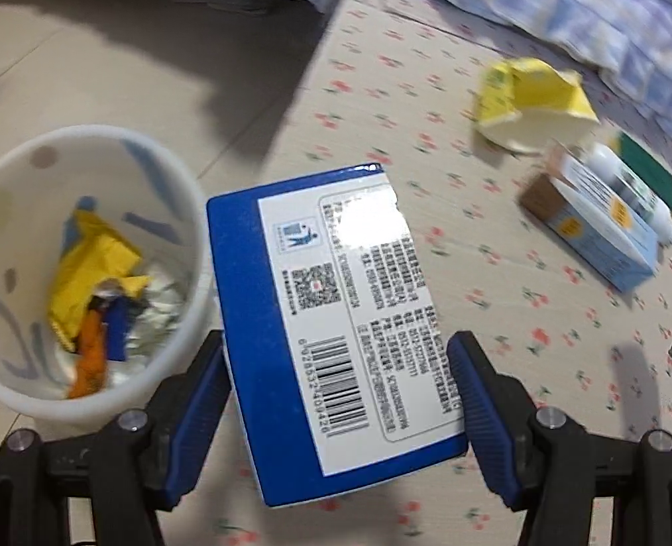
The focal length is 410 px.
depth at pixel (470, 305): 23 cm
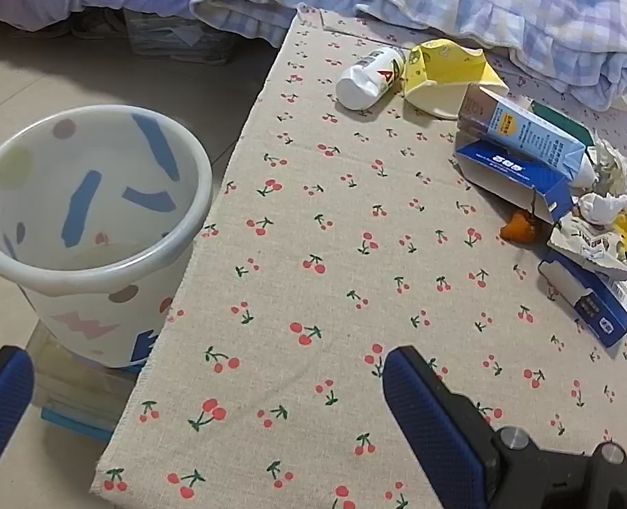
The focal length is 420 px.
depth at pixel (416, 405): 10 cm
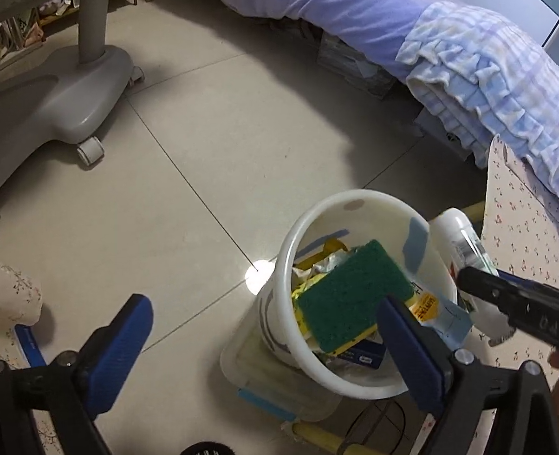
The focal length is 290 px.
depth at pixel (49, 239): 45 cm
